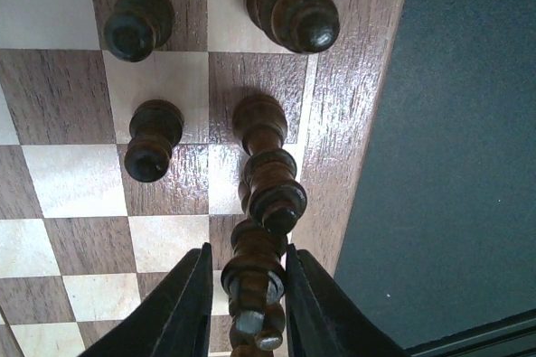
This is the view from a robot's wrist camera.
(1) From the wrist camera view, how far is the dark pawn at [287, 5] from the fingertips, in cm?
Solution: 6.7
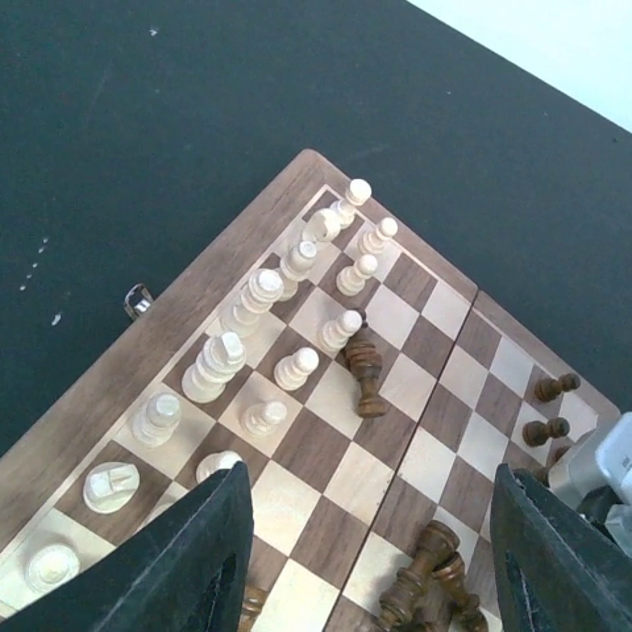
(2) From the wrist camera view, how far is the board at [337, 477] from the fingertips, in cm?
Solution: 15.7
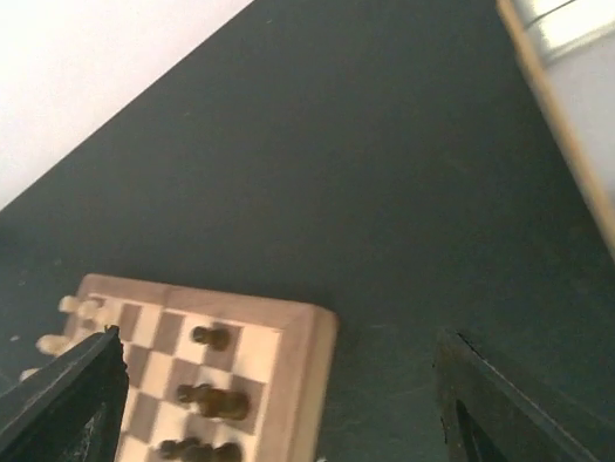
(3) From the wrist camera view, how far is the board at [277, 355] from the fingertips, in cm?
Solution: 20.0
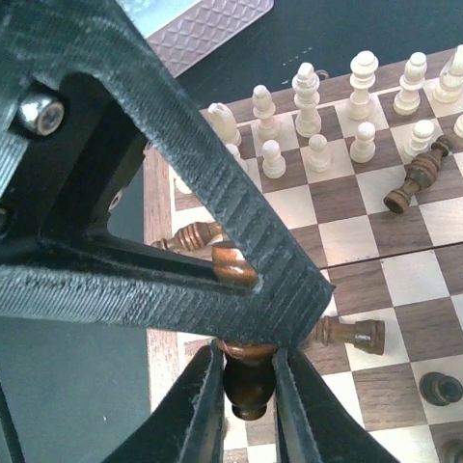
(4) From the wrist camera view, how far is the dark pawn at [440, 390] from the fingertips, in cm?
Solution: 12.0
